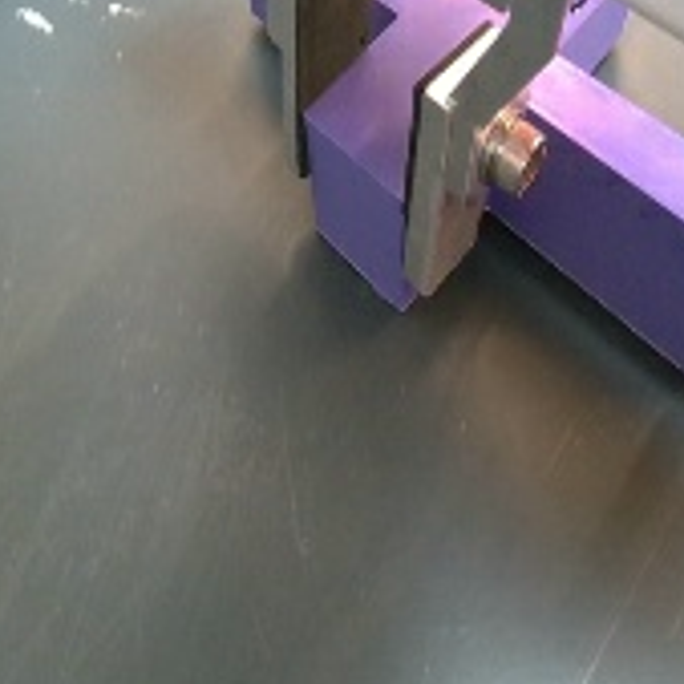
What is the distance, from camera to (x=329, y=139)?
0.466ft

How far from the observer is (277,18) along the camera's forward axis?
0.14 meters

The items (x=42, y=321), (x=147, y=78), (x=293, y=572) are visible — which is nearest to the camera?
(x=293, y=572)

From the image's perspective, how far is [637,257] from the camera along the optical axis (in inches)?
5.52

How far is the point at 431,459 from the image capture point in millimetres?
137

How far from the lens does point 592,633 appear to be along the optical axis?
0.12 meters

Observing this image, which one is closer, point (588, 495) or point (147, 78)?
point (588, 495)

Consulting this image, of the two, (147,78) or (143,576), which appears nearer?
(143,576)

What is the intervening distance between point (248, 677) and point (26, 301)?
0.09 meters

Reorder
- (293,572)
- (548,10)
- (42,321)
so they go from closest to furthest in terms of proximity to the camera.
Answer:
(548,10) < (293,572) < (42,321)

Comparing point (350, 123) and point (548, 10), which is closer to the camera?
point (548, 10)

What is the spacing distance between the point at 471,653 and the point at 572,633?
1.9cm

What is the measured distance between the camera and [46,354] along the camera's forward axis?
0.504 feet

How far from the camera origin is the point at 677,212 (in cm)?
12.8

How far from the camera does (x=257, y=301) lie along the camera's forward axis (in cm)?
15.7

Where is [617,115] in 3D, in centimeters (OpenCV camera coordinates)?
(6.2, -3.8, 14.1)

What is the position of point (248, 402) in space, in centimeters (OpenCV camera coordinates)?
(-2.1, 1.0, 14.5)

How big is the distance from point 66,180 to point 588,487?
0.15 meters

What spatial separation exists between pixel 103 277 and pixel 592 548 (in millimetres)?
125

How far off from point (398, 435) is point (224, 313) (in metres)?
0.05

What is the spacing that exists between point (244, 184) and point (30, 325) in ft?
0.20

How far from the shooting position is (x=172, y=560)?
0.13 meters

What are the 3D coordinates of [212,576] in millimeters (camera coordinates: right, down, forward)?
(-26, 36, 129)
